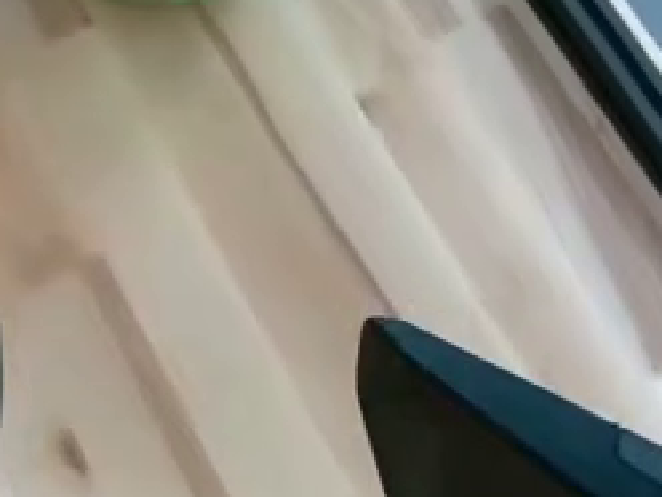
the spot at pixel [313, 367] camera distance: 366 millimeters.
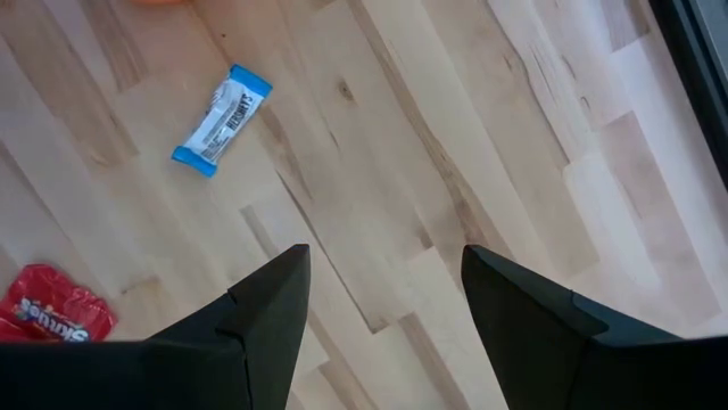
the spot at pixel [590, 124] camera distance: 331 millimeters.
